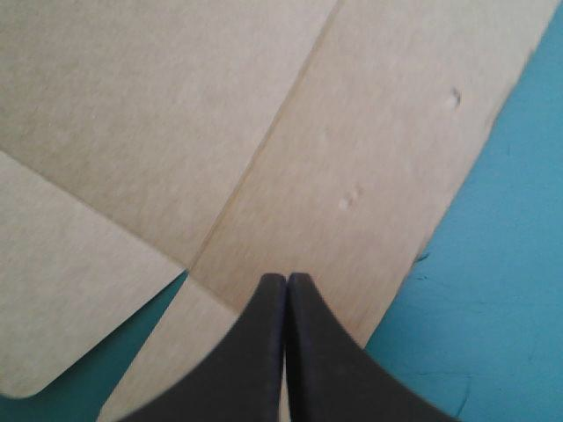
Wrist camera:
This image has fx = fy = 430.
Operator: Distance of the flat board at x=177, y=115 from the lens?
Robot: The camera is 23.0 cm from the flat board at x=177, y=115.
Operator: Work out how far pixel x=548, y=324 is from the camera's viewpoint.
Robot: That's 20.8 cm.
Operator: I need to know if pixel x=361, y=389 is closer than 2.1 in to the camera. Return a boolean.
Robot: False
